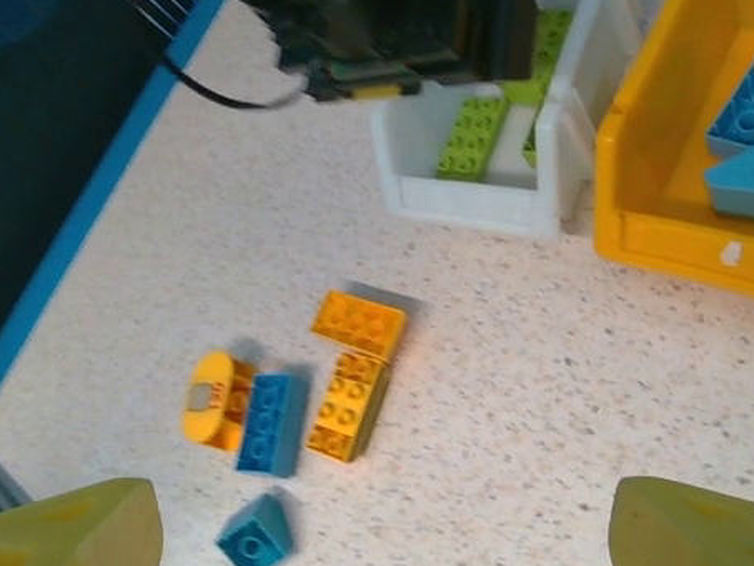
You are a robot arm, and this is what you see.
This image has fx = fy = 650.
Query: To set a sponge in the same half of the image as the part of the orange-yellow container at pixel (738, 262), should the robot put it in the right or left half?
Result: right
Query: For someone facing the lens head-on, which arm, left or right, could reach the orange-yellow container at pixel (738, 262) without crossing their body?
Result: left
